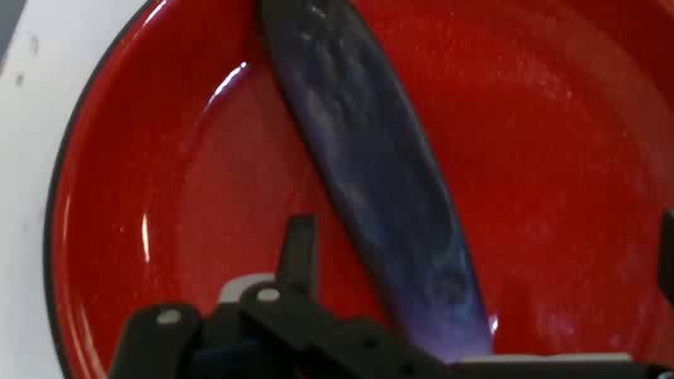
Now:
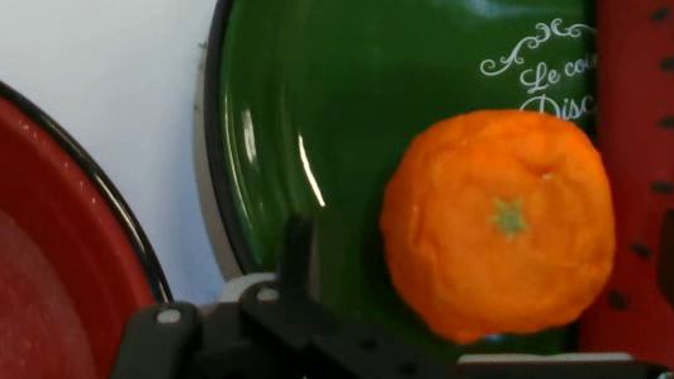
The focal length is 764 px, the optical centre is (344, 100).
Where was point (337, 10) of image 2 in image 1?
out of view
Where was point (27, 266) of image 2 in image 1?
[613, 100]
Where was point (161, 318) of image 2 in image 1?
on the gripper
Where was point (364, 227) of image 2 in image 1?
out of view
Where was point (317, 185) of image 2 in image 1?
out of view
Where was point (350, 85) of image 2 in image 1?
out of view
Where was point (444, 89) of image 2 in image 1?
out of view
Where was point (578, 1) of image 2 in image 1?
out of view
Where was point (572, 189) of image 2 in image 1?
out of view
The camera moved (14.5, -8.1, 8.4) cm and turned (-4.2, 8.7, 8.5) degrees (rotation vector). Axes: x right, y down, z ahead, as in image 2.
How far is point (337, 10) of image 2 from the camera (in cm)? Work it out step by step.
Match in image 1: out of view, so can't triangulate
Depth: about 24.9 cm
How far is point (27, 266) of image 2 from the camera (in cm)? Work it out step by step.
Match in image 1: (613, 100)
Lens distortion: small
With the camera's turn undone = (613, 100) rotated by (4.2, -8.7, -8.5) degrees = (483, 15)
Shift in x = 483 - 27 = 456 px
Pixels from centre = 483 - 344 = 139 px
Depth = (focal length * move right - pixels from centre * move ahead) / shift = (764 * 14.5 - 139 * 8.4) / 456 = (11078 - 1167.6) / 456 = 9910.4 / 456 = 21.7 cm
